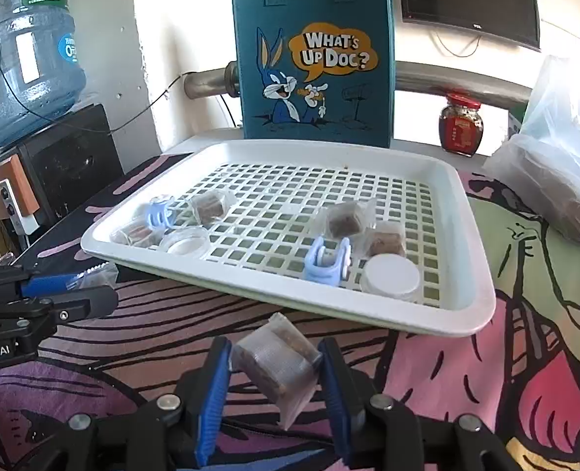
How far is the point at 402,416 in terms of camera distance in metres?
0.07

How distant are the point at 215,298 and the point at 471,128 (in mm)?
469

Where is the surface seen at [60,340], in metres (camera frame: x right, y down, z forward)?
(-0.173, 0.075, 0.169)

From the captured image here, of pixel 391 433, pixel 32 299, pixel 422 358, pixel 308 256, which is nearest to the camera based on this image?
pixel 391 433

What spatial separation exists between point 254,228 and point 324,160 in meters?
0.15

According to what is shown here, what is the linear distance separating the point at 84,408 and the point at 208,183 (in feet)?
0.88

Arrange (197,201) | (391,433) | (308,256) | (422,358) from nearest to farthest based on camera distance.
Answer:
1. (391,433)
2. (422,358)
3. (308,256)
4. (197,201)

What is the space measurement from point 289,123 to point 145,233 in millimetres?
339

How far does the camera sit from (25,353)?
8.5cm

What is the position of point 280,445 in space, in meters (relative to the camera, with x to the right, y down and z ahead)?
(-0.003, 0.098, 0.117)

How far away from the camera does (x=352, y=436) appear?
65 millimetres

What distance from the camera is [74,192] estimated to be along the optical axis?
42.9 cm

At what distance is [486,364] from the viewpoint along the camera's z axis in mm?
140

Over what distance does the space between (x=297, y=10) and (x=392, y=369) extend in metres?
0.50

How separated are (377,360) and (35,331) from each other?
17.8 centimetres

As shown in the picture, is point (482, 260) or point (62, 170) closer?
point (482, 260)

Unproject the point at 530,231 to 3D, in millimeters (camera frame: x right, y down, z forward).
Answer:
(254, -13, 245)

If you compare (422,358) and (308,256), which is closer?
(422,358)

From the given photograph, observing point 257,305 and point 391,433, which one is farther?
point 257,305

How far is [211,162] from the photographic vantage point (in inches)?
15.15

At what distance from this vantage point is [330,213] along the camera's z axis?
226 millimetres

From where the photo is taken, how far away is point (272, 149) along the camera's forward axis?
37.5 centimetres

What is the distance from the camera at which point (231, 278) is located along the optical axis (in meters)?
0.16
